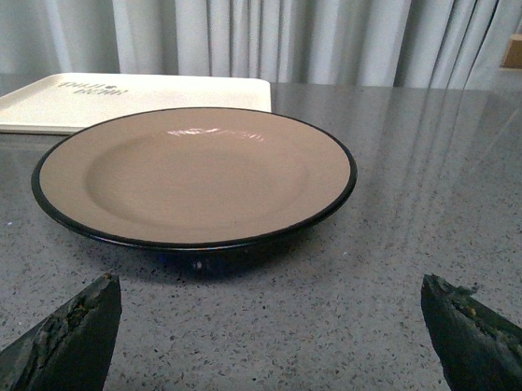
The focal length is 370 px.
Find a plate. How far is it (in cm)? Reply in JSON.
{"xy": [183, 178], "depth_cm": 30.7}
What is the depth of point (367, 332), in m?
0.20
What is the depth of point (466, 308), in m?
0.08
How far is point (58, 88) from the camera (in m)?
0.61
